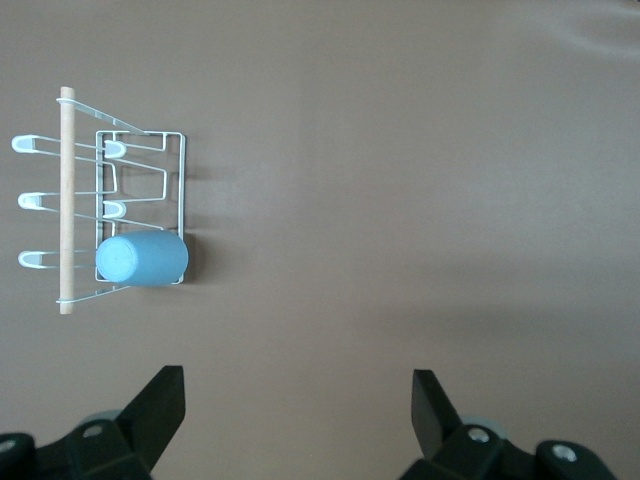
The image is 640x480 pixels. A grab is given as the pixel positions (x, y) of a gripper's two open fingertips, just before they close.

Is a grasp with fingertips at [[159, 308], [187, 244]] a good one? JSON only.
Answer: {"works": false, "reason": "misses"}

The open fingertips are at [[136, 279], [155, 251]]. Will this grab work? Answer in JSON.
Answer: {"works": false, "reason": "too_narrow"}

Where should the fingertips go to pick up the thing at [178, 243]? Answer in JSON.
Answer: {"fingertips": [[132, 223], [147, 293]]}

